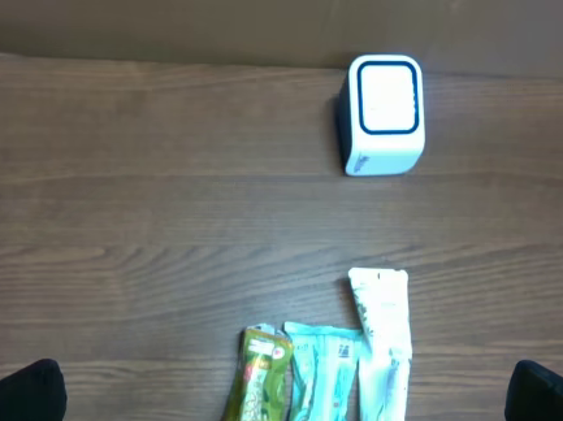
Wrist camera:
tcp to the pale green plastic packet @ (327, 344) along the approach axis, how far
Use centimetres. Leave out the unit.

27.8

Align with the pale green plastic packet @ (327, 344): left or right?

right

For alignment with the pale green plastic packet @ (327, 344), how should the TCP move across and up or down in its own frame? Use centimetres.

right by 5.1 and down by 22.7

